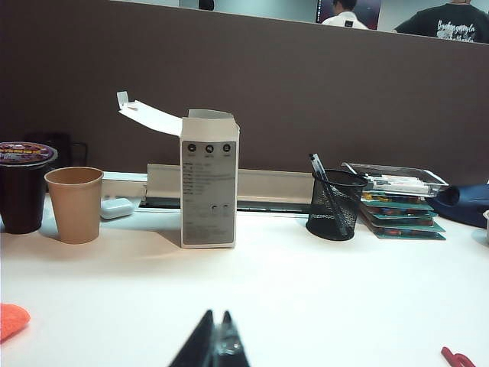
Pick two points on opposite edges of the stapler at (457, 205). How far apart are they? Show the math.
Real size ≈ 7.5 cm
Edges: (457, 186), (457, 221)
Size in pixels = 221 - 186 = 35 px
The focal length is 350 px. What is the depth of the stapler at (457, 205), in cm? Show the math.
Distance = focal length × real size / size in pixels = 350 × 7.5 / 35 = 75.0 cm
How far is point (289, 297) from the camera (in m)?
0.419
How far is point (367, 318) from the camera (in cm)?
39.5
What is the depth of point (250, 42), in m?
0.655
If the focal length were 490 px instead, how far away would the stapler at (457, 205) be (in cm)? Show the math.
Distance = focal length × real size / size in pixels = 490 × 7.5 / 35 = 105.0 cm
